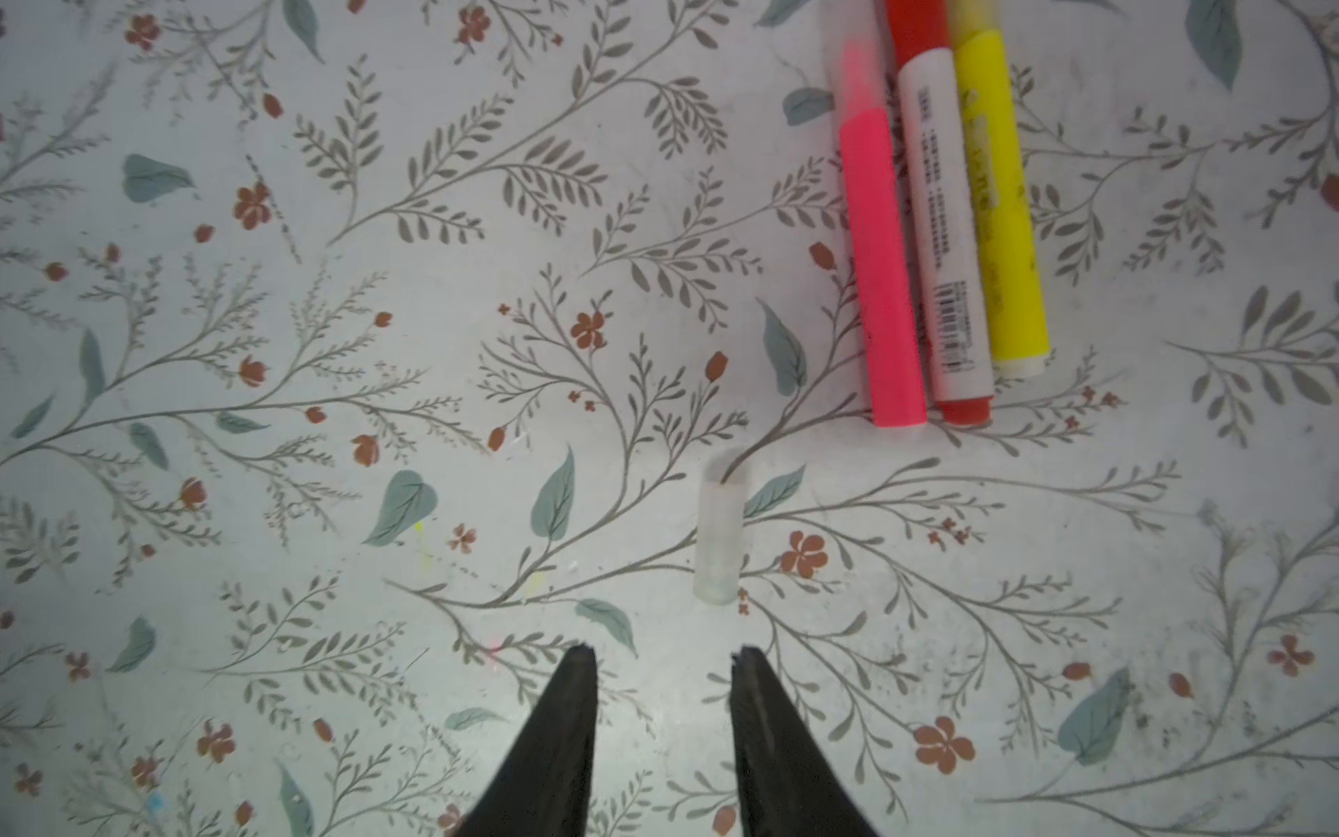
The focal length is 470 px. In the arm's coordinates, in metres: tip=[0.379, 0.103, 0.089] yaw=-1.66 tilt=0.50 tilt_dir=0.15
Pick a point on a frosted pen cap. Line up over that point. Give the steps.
Frosted pen cap: pixel (853, 47)
Spot straight below the gripper: (686, 562)
Offset right in the picture ≈ 0.057 m
Offset up in the picture ≈ 0.164 m
Picture right, in the arm's axes = (cos(yaw), sin(yaw)) = (cos(-1.66), sin(-1.66)) = (-0.089, -0.996)
Picture up, in the arm's axes = (-sin(yaw), cos(yaw)) = (0.996, -0.089)
Move = offset right × picture right + offset up × picture up = 0.057 × (-0.089, -0.996) + 0.164 × (0.996, -0.089) = (0.158, -0.071) m
New position = tip + move = (0.379, 0.103) + (0.158, -0.071) = (0.537, 0.032) m
Length of the move = √(0.158² + (-0.071)²) = 0.173 m
Lined up before the move (within 0.02 m)? 0.173 ≥ 0.02, so no
